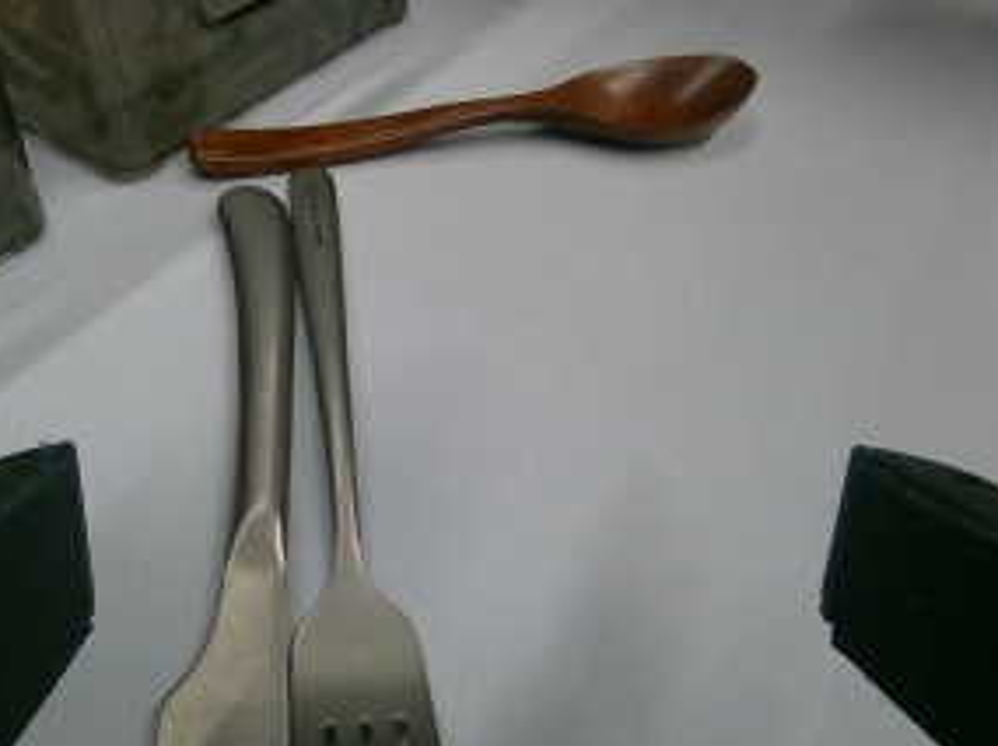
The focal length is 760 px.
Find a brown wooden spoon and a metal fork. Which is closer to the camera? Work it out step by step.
Brown wooden spoon: pixel (660, 99), depth ≈ 23.8 cm
Metal fork: pixel (358, 681), depth ≈ 13.0 cm
Comparison: 13.0 < 23.8
Closer to the camera: metal fork
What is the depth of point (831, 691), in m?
0.138
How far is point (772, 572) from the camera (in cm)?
15.3
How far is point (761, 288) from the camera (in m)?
0.208
